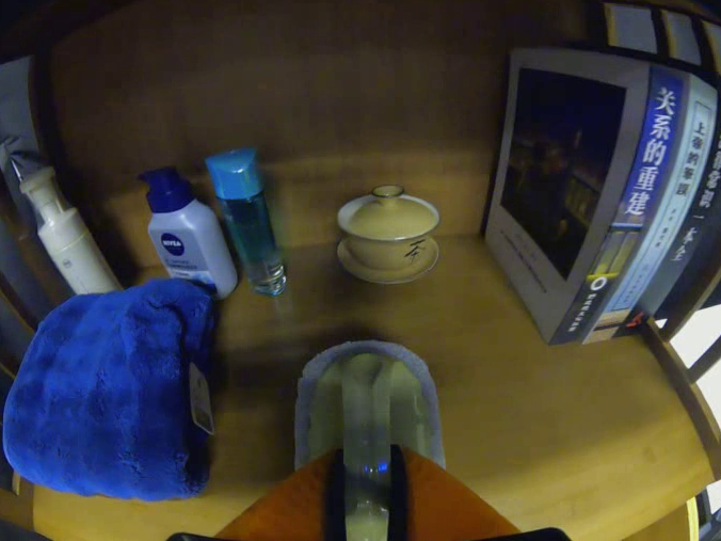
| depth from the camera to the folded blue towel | 14 centimeters |
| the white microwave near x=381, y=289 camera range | not found |
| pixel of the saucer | x=389, y=275 |
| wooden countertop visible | yep |
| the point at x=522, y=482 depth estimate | 14 centimeters |
